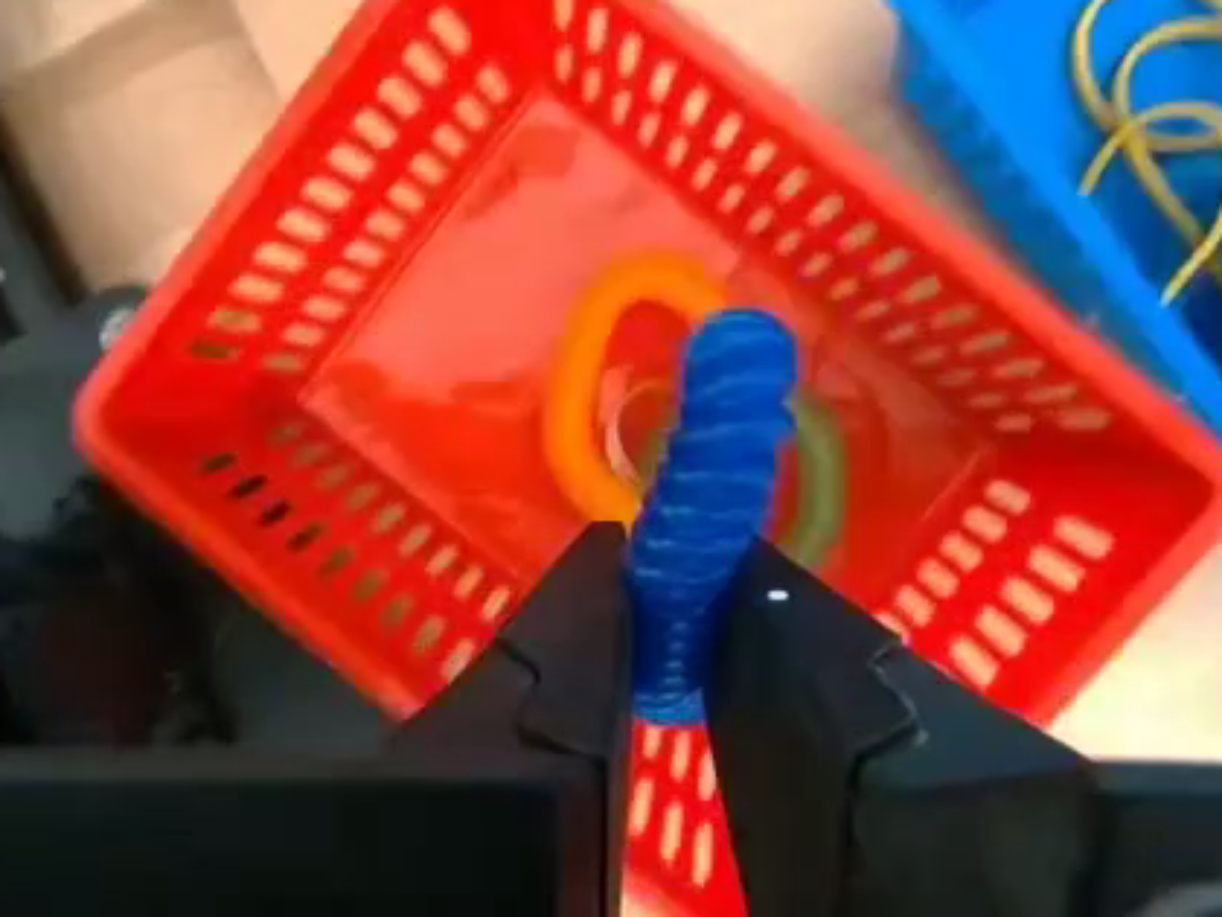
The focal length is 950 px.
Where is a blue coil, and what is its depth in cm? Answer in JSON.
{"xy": [711, 496], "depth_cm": 8.3}
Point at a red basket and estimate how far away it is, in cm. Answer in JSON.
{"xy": [528, 135], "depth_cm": 20.0}
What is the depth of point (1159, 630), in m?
0.199
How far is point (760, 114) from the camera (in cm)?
14.2
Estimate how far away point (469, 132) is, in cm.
19.2
